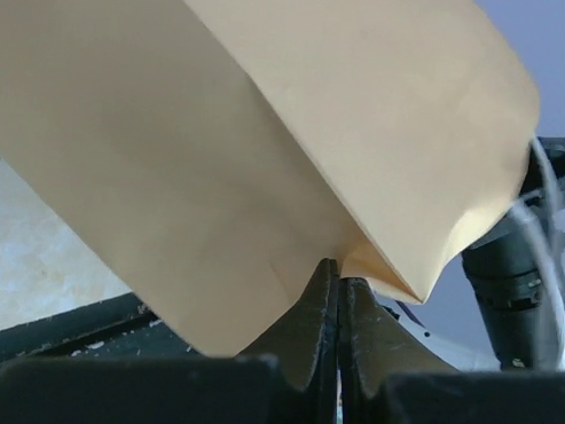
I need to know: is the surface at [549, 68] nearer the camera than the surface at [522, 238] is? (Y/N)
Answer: N
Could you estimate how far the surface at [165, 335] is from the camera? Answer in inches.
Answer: 18.4 inches
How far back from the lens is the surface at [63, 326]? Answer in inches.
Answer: 14.6 inches
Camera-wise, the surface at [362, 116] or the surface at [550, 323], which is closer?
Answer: The surface at [362, 116]
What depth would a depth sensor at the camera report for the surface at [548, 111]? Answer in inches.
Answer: 29.5 inches
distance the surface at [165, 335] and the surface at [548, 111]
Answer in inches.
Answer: 26.0 inches
